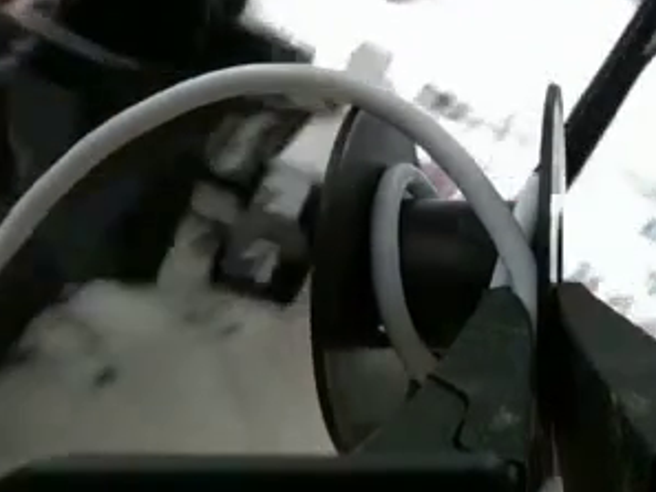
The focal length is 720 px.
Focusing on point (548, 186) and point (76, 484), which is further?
point (548, 186)

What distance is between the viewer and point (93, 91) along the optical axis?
0.266 m

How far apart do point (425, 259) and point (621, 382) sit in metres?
0.069

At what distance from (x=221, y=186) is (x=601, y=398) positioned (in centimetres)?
22.4

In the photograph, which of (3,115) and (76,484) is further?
(3,115)

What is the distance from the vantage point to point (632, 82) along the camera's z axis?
0.708m

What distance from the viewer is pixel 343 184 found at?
0.444 feet

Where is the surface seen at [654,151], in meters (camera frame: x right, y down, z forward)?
(1.840, -0.529, 3.758)

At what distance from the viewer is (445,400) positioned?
0.069m

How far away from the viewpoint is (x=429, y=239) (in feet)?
0.445

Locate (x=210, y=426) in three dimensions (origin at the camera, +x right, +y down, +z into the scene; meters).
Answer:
(-0.510, 0.823, 3.494)

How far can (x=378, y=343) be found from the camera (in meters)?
0.139

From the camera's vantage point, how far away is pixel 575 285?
3.87 inches

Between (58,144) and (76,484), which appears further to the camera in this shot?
(58,144)

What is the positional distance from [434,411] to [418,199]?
3.12 inches

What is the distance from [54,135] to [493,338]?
199 millimetres

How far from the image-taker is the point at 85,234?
232mm

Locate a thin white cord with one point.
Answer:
(387, 241)
